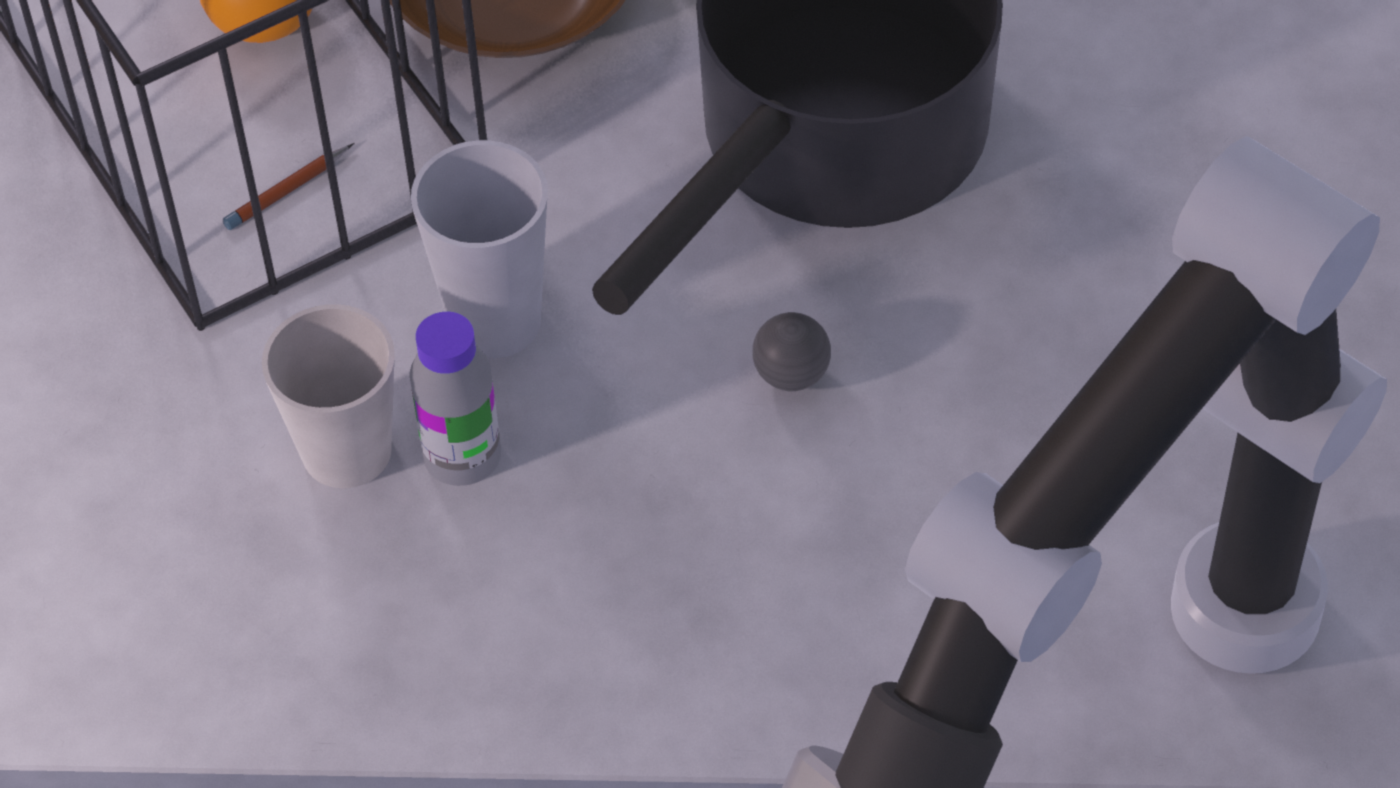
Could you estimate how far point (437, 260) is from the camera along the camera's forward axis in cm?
170.5

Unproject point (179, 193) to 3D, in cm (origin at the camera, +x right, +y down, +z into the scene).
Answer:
(-29.7, -11.5, 184.8)

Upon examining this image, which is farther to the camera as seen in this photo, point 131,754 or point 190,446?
point 190,446

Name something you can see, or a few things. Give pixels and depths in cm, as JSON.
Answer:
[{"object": "bottle", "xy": [454, 401], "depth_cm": 166.6}, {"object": "pen", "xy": [282, 189], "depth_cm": 183.8}]

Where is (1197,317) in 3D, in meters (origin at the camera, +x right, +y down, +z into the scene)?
(0.207, -0.032, 1.344)

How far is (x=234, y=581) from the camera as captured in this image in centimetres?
169.8

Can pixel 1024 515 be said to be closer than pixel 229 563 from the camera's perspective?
Yes

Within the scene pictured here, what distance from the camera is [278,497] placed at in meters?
1.727

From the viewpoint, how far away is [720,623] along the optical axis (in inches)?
66.01

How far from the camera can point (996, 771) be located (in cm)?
162.4

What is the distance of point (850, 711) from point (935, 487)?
14.4cm

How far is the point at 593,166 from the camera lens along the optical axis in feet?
6.077

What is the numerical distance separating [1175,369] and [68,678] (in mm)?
631

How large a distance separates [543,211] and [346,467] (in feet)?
0.562

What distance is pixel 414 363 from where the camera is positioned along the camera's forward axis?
1672 mm

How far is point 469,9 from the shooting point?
1718 mm

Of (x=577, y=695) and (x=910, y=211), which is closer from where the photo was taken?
(x=577, y=695)

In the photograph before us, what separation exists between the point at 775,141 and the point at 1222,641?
36.2cm
